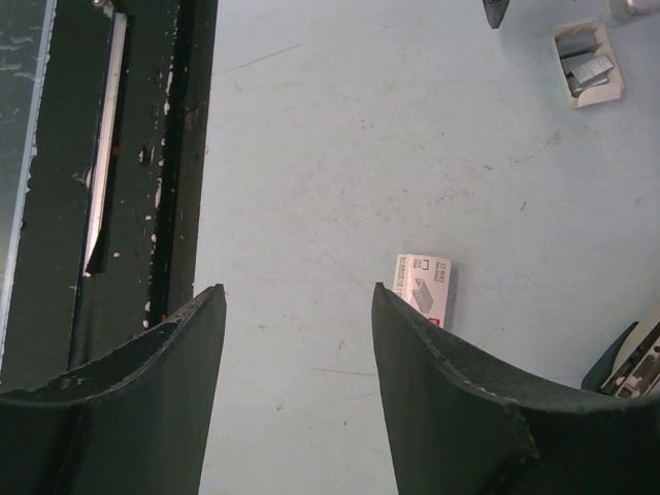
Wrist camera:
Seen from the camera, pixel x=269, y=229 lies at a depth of 13.4 in.
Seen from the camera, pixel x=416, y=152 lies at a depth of 13.5 in.
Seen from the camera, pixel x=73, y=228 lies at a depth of 13.6 in.
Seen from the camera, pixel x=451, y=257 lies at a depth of 12.8 in.
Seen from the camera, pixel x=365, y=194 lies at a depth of 13.3 in.
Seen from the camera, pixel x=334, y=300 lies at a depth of 12.9 in.
